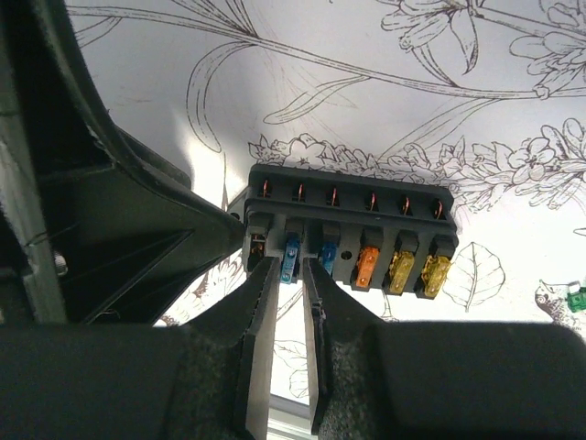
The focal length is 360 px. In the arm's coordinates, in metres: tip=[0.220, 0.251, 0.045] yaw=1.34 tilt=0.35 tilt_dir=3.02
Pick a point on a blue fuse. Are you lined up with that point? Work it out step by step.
Blue fuse: pixel (291, 249)
Going straight down, the gripper lands at: (283, 257)
Offset right in the picture ≈ 0.003 m
Offset up in the picture ≈ 0.004 m
Picture right, in the arm's axes = (cos(yaw), sin(yaw)) = (cos(1.34), sin(1.34)) = (0.229, 0.973)
Picture up, in the arm's axes = (-sin(yaw), cos(yaw)) = (-0.973, 0.229)
Move = offset right · picture right + offset up · picture up = 0.003 · (0.229, 0.973) + 0.004 · (-0.973, 0.229) = (-0.003, 0.004) m
New position = tip + move = (0.220, 0.251) + (-0.003, 0.004) = (0.217, 0.255) m
Distance to move = √((-0.003)² + 0.004²) = 0.005 m
Lined up (within 0.02 m)? 0.005 < 0.02, so yes
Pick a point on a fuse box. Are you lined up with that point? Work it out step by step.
Fuse box: pixel (379, 234)
Going straight down, the gripper lands at: (283, 257)
Offset right in the picture ≈ 0.040 m
Offset up in the picture ≈ 0.010 m
Picture right, in the arm's axes = (cos(yaw), sin(yaw)) = (cos(1.34), sin(1.34)) = (0.229, 0.973)
Picture up, in the arm's axes = (-sin(yaw), cos(yaw)) = (-0.973, 0.229)
Move = offset right · picture right + offset up · picture up = 0.040 · (0.229, 0.973) + 0.010 · (-0.973, 0.229) = (-0.001, 0.041) m
New position = tip + move = (0.220, 0.251) + (-0.001, 0.041) = (0.219, 0.292) m
Distance to move = √((-0.001)² + 0.041²) = 0.041 m
Lined up (within 0.02 m)? 0.041 ≥ 0.02, so no
